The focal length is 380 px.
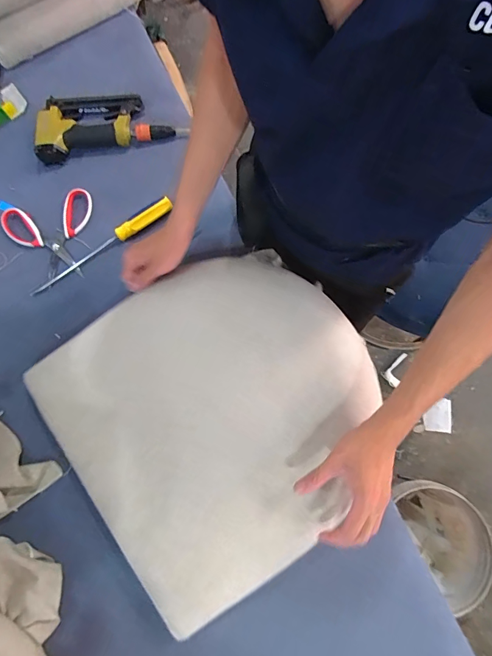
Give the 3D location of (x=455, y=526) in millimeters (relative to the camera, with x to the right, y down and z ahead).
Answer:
(615, 583, 1104)

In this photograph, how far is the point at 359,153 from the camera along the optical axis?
0.288 m

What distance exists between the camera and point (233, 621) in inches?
21.84

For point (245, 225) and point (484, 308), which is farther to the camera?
point (245, 225)

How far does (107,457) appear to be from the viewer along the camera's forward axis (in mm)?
529

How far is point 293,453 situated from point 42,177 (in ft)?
2.186

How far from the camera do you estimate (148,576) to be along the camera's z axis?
511 mm

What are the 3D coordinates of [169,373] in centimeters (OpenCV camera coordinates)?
(-11.2, 6.7, 54.9)

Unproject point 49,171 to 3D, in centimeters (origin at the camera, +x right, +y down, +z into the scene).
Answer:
(-37.2, -29.6, 71.0)

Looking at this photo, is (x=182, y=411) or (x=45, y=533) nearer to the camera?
(x=182, y=411)

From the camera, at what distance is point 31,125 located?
759 millimetres

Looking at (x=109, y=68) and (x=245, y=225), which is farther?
(x=109, y=68)

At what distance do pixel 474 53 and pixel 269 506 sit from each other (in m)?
0.500

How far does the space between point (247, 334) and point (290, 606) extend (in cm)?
41.5

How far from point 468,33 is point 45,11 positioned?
0.871 m

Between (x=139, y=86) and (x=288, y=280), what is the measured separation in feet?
1.716

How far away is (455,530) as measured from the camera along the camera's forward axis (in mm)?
1104

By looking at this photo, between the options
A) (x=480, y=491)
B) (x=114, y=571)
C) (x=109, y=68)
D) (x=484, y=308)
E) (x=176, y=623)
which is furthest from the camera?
(x=480, y=491)

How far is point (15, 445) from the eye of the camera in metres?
0.595

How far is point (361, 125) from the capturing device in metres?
0.263

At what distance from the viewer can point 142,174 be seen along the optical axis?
712mm

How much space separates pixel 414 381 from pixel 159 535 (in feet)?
1.261

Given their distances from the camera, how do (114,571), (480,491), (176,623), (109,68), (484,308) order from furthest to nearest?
(480,491) > (109,68) > (114,571) > (176,623) > (484,308)
